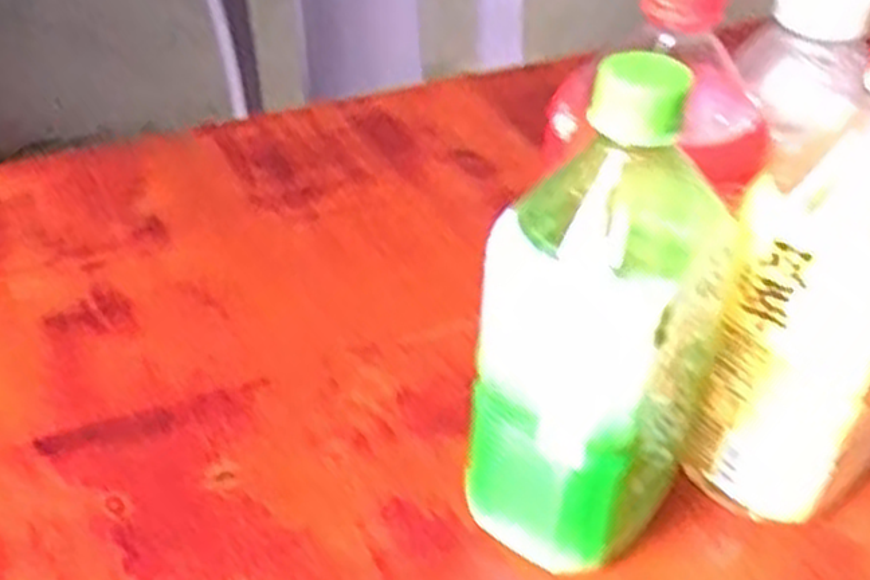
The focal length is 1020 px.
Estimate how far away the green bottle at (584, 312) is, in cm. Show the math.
Endpoints: (662, 52), (548, 571)
Real size ~ 21.3 cm
Size in pixels = sqrt((662 - 548)**2 + (571 - 52)**2) = 531 px
Distance from the camera = focal length * real size / size in pixels = 1020 * 21.3 / 531 = 40.9 cm
